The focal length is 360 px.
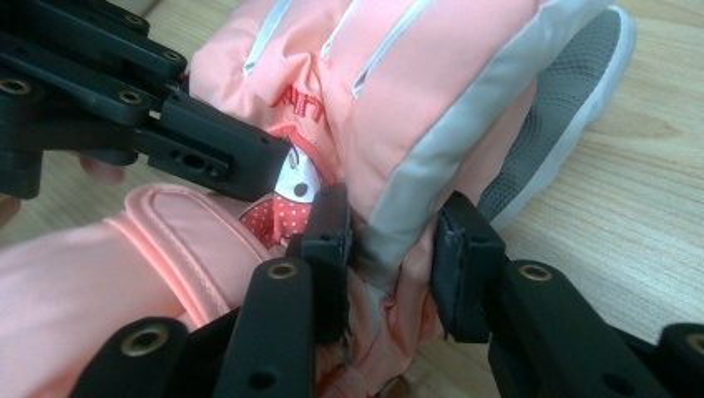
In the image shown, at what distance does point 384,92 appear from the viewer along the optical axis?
7.4 centimetres

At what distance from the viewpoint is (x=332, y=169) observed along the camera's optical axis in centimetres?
9.3

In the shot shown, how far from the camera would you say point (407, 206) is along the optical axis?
0.08 meters

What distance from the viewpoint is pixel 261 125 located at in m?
0.10

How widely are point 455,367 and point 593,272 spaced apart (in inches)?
2.23

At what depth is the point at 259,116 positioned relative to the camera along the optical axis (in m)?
0.09

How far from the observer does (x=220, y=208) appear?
3.36 inches

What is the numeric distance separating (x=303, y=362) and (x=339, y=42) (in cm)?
6.8

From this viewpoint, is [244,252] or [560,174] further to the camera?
[560,174]

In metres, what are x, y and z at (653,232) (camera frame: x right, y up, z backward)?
(0.103, -0.012, -0.122)

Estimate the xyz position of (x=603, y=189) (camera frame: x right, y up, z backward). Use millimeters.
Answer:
(92, 3, -131)

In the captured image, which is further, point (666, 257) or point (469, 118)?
point (666, 257)

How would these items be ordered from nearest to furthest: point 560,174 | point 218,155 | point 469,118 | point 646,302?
1. point 469,118
2. point 218,155
3. point 646,302
4. point 560,174

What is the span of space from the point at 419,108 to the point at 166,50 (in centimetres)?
9.5

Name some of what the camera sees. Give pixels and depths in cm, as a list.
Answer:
- glove (415, 75): 7.0 cm

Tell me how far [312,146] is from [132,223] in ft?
0.14

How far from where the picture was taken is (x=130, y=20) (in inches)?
4.86

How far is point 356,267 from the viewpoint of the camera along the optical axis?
0.09 meters
